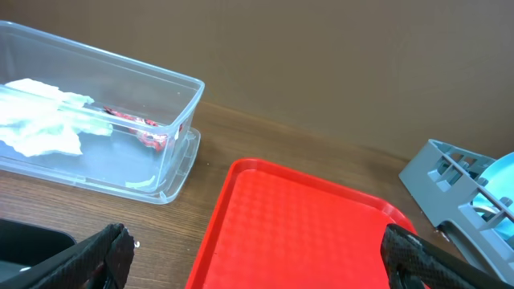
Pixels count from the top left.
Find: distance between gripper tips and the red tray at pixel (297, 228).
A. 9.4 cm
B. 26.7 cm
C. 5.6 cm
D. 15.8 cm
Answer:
B
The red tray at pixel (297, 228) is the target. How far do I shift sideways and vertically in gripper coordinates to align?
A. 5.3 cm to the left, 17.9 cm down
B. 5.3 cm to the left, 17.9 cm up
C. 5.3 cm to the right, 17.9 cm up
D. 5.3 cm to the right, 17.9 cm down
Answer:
D
